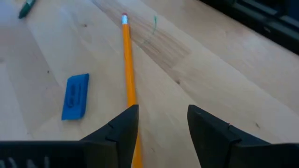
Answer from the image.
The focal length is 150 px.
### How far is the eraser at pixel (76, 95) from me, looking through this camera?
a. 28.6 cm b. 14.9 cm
b

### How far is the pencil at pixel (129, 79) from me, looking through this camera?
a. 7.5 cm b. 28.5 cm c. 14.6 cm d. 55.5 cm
c

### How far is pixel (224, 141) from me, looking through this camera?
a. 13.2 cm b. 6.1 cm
b

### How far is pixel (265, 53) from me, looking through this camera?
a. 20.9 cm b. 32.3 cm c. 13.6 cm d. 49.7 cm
c

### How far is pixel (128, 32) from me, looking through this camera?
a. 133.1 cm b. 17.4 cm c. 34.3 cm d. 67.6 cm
b

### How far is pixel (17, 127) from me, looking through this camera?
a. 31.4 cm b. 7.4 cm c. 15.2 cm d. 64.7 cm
c

